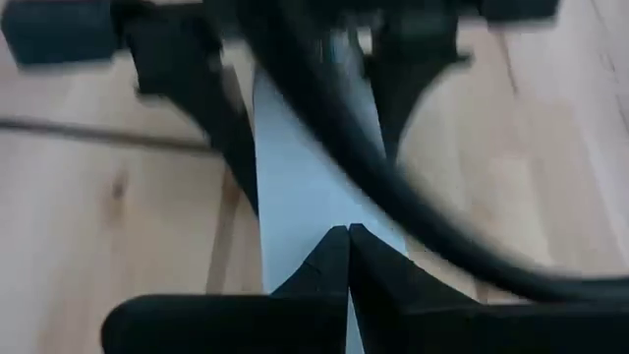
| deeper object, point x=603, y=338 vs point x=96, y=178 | point x=96, y=178 |
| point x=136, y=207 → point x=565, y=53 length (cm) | 25.9 |
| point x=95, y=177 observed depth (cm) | 14.3 |
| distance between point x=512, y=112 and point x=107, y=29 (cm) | 19.2 |
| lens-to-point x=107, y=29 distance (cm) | 9.1 |
